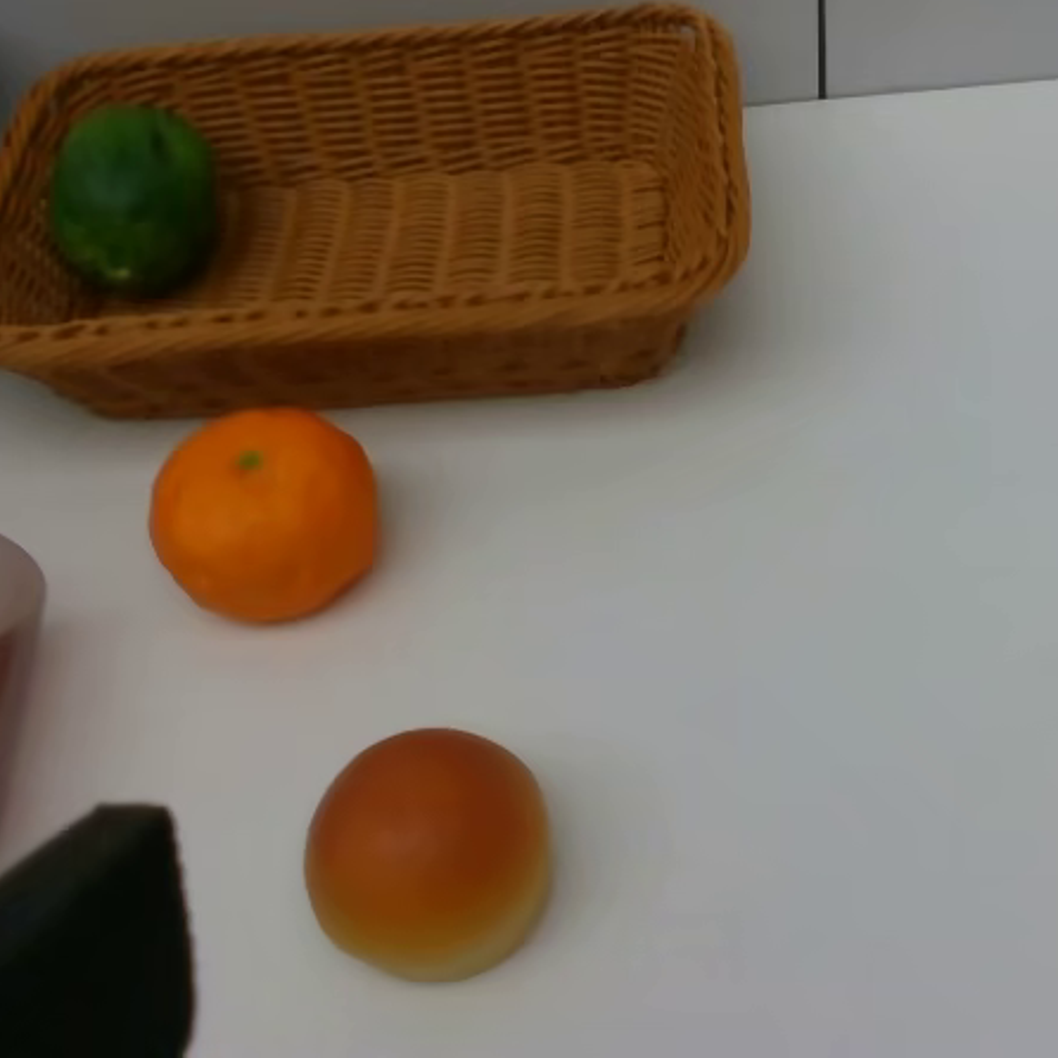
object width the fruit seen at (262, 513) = 6.8 cm
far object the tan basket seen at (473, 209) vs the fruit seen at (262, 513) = the tan basket
